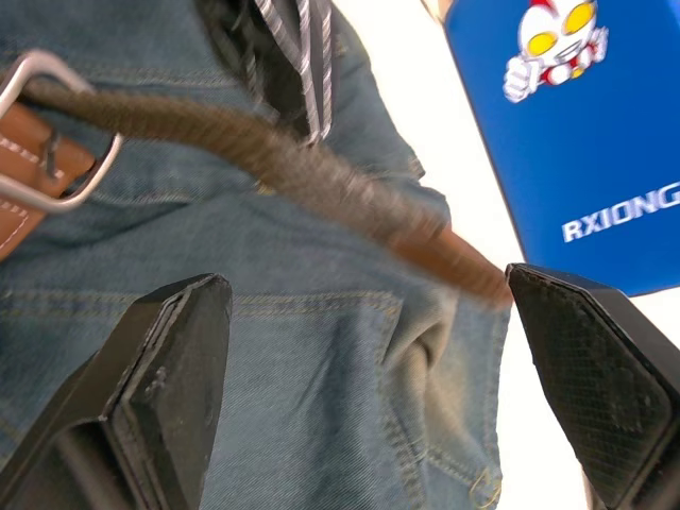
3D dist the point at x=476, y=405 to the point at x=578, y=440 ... 0.268 meters
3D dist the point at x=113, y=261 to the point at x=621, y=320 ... 0.189 meters
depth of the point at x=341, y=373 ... 0.226 meters
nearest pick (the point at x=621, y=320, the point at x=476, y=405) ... The point at x=621, y=320
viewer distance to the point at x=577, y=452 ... 0.076 meters
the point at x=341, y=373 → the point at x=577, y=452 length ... 0.159 meters
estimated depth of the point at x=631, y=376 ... 0.061 meters
